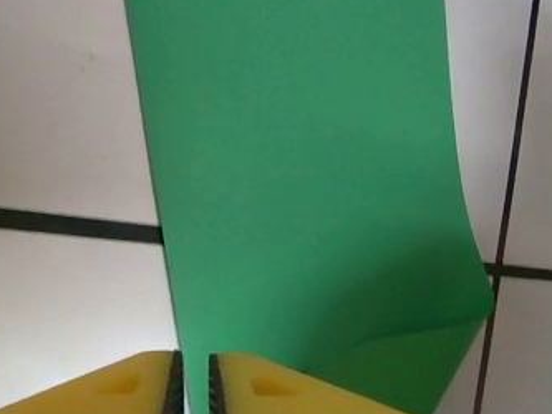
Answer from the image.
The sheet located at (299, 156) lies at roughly 6 inches from the camera.
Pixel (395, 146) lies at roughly 7 inches from the camera.
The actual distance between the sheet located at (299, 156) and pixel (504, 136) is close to 3 inches.
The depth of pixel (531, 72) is 8 inches.
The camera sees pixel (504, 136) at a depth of 8 inches.
